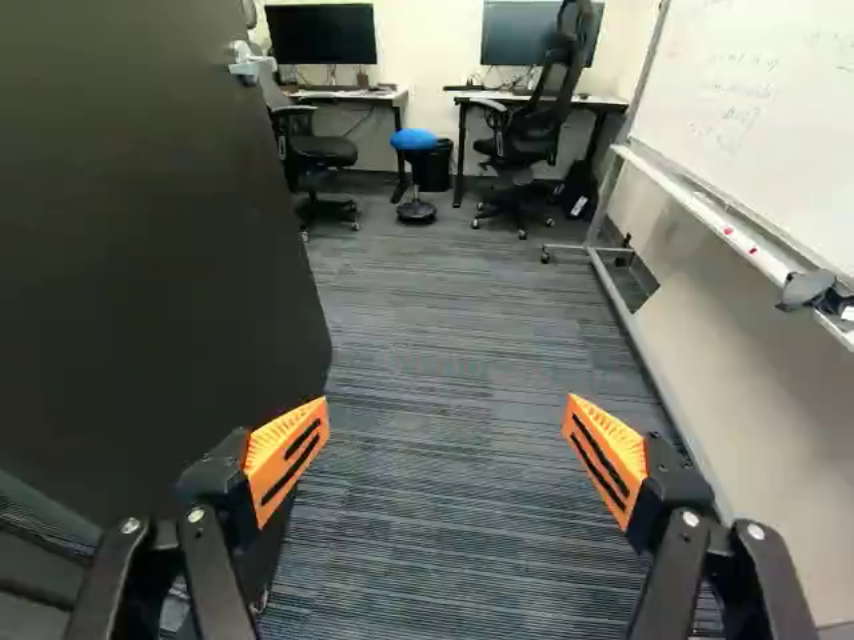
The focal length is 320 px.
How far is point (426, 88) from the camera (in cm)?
270.5
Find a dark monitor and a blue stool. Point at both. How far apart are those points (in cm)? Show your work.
Dark monitor: pixel (310, 34), depth ≈ 237.2 cm
Blue stool: pixel (424, 150), depth ≈ 215.7 cm
Offset in the image plane ≈ 134.0 cm
Depth offset = 237.2 − 215.7 = 21.5 cm
Straight-line distance = √(offset in the image plane² + depth offset²) = √(134.0² + 21.5²) = 135.7 cm
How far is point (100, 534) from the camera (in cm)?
36.9
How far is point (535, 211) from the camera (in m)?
2.715
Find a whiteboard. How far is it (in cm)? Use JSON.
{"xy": [745, 106], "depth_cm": 87.6}
